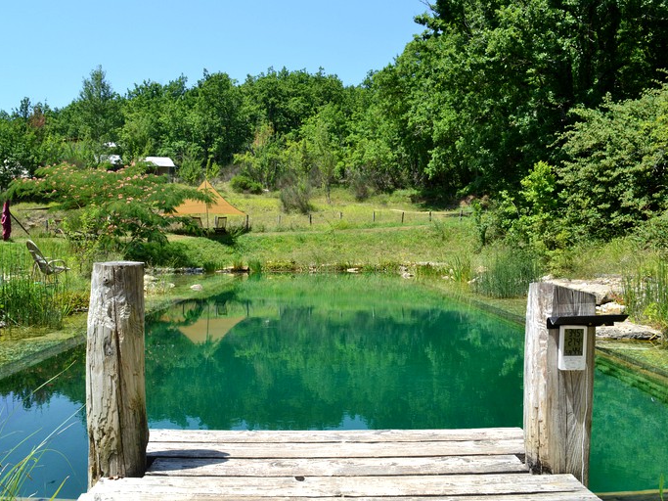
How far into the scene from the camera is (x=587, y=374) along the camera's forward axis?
272 centimetres

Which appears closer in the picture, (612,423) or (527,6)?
(612,423)

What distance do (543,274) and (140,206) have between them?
9522mm

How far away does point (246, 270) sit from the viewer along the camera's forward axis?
1856cm

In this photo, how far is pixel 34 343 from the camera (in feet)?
22.0

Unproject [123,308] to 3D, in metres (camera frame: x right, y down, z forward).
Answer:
(-0.88, 0.24, 2.72)

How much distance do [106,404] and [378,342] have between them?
6.08 meters

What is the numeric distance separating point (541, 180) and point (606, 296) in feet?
18.3

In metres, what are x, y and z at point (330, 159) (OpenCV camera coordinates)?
(-0.20, -4.51, 32.69)

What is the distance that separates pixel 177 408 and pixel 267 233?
16.0 m

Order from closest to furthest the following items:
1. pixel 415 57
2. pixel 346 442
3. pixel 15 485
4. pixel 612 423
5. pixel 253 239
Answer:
pixel 15 485 < pixel 346 442 < pixel 612 423 < pixel 253 239 < pixel 415 57

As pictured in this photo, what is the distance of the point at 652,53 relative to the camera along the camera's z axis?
1545 cm

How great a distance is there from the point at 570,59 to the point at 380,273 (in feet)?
23.0

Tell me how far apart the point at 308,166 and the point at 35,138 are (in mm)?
14370

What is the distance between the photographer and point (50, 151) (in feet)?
104

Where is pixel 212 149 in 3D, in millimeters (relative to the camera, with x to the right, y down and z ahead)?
(-8047, -6716, 43410)

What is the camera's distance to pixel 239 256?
1921cm

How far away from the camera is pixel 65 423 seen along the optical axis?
475 cm

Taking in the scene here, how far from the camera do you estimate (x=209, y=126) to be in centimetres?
4468

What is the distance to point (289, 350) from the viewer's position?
796cm

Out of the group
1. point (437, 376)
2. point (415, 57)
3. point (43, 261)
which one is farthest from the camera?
point (415, 57)

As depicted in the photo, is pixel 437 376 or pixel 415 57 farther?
pixel 415 57

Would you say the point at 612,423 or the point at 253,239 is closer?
the point at 612,423
